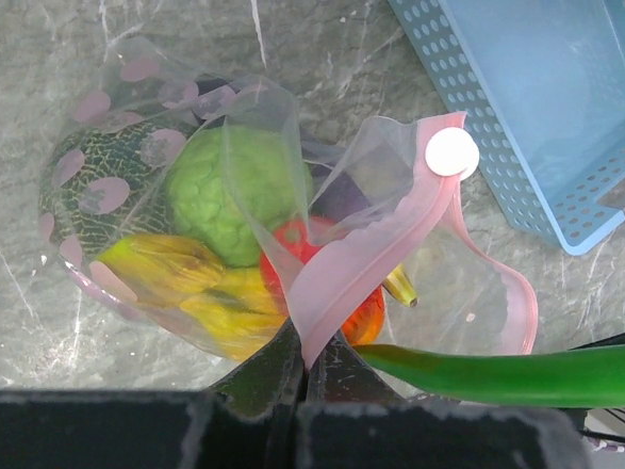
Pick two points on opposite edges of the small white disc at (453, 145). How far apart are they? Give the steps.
Real span ≈ 1.5 cm
Opposite edges: (447, 176), (457, 128)
Span in the image = √((457 - 447)² + (176 - 128)²) = 49 px
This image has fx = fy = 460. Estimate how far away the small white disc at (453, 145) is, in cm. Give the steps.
Depth = focal length · real span / span in the image = 460 · 1.5 / 49 = 14.1 cm
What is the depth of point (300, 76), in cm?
37.2
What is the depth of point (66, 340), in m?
0.369
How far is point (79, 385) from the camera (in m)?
0.380
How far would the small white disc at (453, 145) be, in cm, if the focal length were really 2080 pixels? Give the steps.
Depth = focal length · real span / span in the image = 2080 · 1.5 / 49 = 63.7 cm
